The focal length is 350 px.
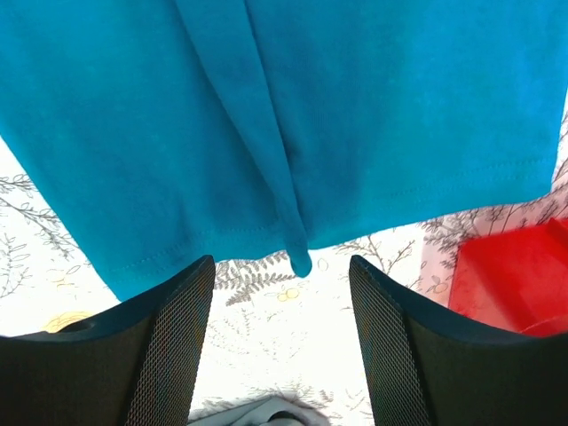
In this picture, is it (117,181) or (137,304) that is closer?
(137,304)

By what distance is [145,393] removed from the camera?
0.08 meters

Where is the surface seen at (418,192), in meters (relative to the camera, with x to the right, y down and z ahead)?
(0.063, -0.012, 0.163)

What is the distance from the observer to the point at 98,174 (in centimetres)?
14.4

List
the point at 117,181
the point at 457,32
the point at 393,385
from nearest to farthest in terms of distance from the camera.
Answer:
the point at 393,385 → the point at 457,32 → the point at 117,181

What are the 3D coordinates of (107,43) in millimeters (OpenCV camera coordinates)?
(-59, -58, 116)

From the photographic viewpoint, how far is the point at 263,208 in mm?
162

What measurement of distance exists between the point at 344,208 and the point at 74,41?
12.4 cm

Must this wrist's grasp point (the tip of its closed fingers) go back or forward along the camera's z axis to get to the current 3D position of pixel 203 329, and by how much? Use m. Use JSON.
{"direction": "back", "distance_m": 0.018}

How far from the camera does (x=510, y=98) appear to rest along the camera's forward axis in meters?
0.14

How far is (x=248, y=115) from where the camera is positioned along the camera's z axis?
0.438ft

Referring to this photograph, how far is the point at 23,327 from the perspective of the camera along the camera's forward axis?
0.20 meters

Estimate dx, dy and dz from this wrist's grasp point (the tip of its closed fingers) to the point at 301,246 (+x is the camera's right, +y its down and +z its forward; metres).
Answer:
(0.010, -0.005, 0.020)

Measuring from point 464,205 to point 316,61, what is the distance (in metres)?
0.10

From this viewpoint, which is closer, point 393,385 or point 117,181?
point 393,385

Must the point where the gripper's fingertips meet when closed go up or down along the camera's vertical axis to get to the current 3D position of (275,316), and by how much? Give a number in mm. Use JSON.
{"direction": "down", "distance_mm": 42}

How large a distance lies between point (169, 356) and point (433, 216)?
0.14m

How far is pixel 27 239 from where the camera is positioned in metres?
0.16

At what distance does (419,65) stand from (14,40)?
14.0cm

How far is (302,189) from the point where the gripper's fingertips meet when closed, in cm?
3.4

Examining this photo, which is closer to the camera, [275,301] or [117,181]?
[117,181]

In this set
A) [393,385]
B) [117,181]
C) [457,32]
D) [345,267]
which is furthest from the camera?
[345,267]

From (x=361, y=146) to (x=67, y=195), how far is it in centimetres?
12.8

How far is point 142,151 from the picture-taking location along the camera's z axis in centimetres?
14.0

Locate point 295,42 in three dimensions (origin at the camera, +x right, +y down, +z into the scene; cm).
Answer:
(0.4, -6.1, 12.2)

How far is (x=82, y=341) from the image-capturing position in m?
0.06
